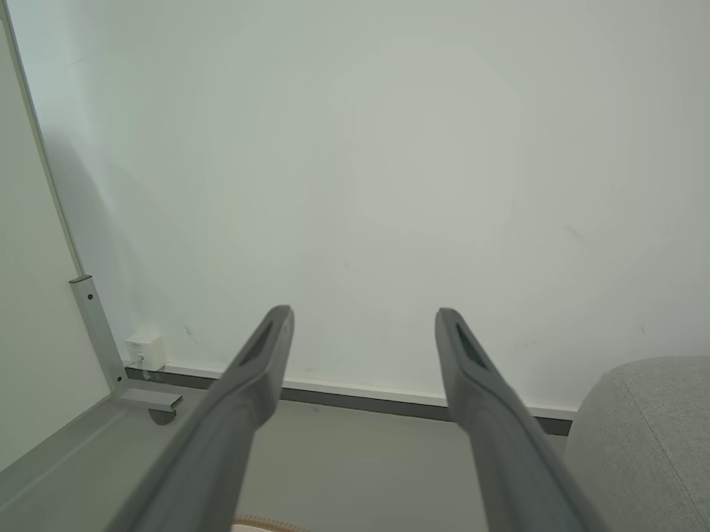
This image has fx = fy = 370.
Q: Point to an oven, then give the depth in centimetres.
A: not visible
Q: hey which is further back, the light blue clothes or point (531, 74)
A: light blue clothes not found
Q: Where in the image do you see the seat, and how far from the camera (in centimetres)?
A: (702, 437), 28.8 centimeters
